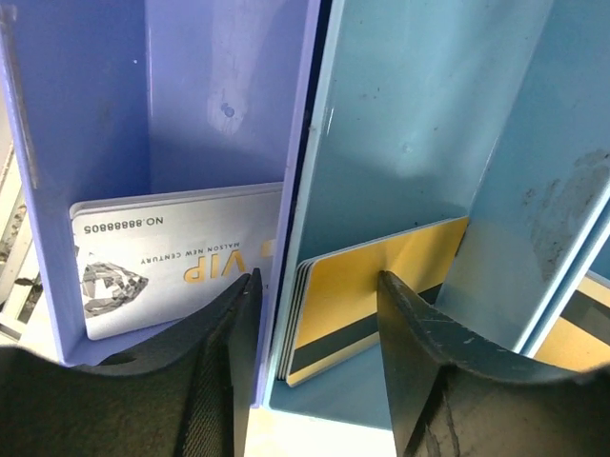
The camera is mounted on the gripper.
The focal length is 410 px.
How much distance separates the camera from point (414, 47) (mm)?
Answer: Approx. 144 mm
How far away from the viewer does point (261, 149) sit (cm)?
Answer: Approx. 18.5 cm
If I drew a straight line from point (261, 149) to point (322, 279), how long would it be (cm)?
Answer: Approx. 7.7 cm
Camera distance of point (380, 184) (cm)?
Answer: Approx. 16.3 cm
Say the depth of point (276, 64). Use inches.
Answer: Approx. 6.6 in
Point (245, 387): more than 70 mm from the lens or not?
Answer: Yes
